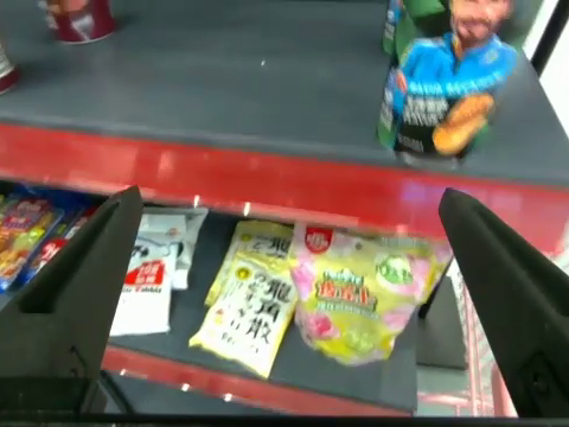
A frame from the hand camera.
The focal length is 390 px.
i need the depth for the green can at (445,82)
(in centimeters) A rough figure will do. 20 centimeters, roughly.
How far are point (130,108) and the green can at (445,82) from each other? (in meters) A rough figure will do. 0.21 meters or so.
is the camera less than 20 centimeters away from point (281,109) No.
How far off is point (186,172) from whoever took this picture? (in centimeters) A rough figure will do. Point (186,172) sits about 26 centimeters away.
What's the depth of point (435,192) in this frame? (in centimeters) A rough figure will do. Point (435,192) sits about 23 centimeters away.
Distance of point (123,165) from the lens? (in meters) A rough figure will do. It's roughly 0.26 meters from the lens.
